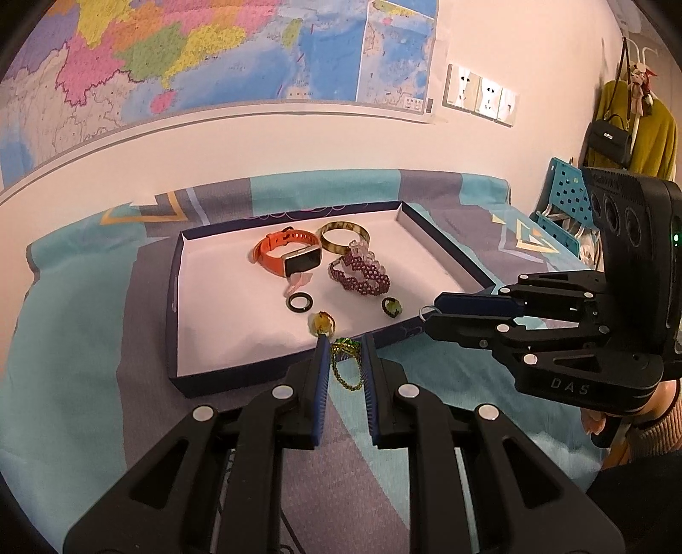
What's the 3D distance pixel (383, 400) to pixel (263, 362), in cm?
10.3 cm
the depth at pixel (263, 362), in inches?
6.1 in
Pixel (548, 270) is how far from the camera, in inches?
13.1 in
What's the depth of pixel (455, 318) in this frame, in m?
0.140 m
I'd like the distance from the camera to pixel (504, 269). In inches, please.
12.4 in
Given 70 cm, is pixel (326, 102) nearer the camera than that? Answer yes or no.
Yes
